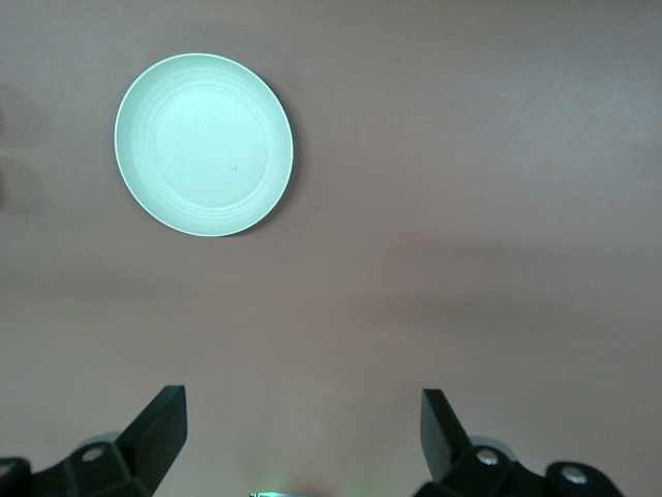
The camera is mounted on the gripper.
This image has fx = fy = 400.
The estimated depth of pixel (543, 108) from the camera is 52 cm.
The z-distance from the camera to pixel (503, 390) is 62 cm.
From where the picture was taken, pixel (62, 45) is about 50 cm away.
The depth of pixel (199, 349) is 60 cm.
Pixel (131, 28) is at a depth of 49 cm.
